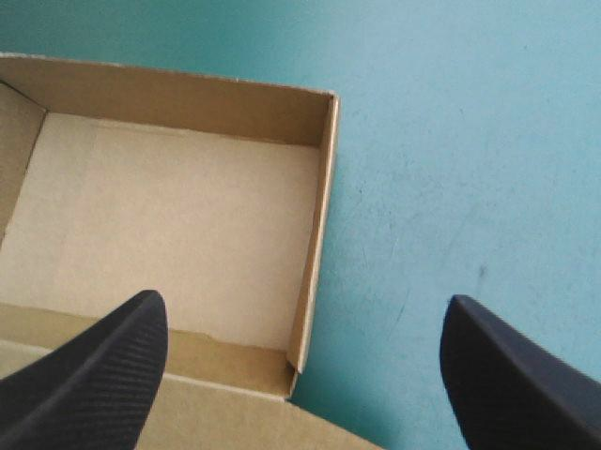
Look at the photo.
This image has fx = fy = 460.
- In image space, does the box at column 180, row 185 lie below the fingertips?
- No.
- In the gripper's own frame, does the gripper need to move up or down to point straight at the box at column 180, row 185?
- Down.
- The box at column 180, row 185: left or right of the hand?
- Left.
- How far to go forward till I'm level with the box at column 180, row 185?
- 28.0 centimeters.
